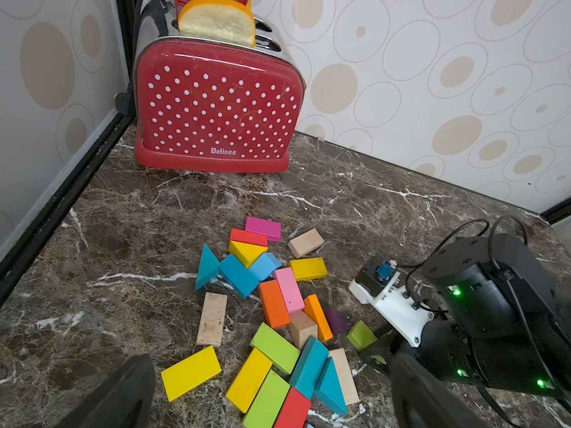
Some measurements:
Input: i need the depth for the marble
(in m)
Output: 0.311 metres.
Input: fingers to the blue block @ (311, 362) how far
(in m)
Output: 0.255 metres.
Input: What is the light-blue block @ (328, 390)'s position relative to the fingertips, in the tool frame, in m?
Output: Right by 0.071 metres, down by 0.212 metres, forward by 0.122 metres.
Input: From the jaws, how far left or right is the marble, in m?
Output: Left by 0.202 metres.
